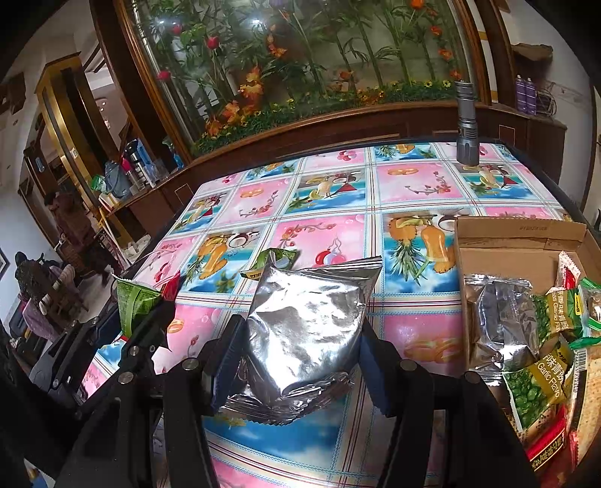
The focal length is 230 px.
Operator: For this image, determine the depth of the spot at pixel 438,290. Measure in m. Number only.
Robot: 0.176
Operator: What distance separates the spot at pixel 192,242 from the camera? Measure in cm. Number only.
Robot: 39.1
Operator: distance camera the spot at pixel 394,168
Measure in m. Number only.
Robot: 0.353
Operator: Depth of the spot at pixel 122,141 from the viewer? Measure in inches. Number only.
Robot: 54.5
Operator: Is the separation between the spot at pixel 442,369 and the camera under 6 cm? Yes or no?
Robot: no
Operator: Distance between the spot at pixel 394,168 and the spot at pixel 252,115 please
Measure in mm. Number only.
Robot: 1040
